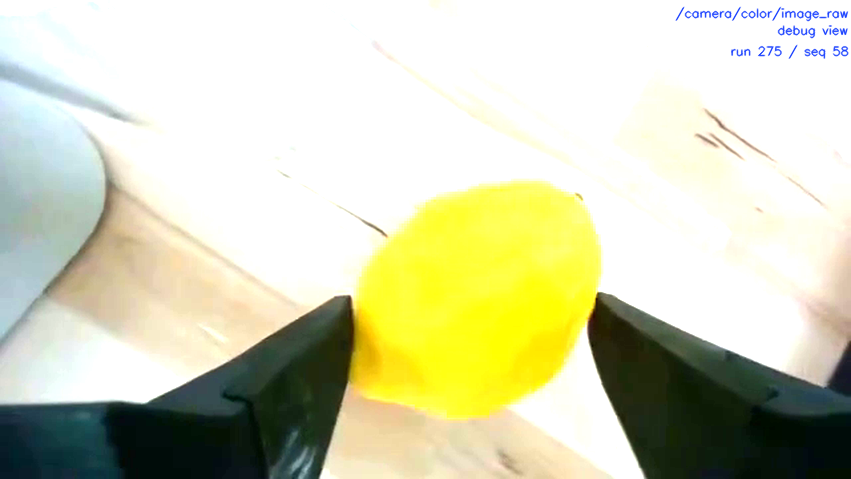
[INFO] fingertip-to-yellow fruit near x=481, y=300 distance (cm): 2.2
